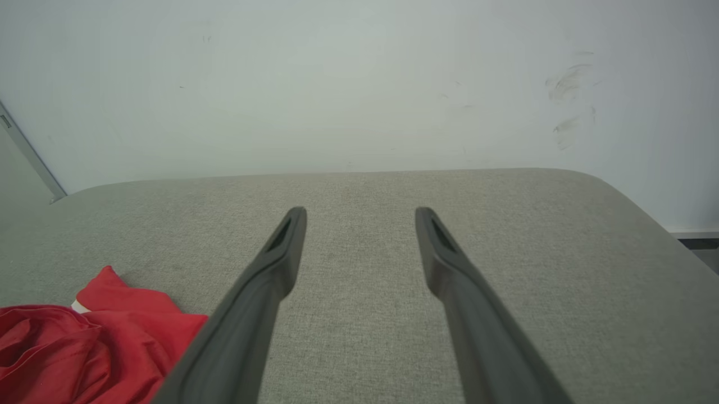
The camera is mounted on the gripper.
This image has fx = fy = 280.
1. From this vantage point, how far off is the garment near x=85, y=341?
19.9 centimeters
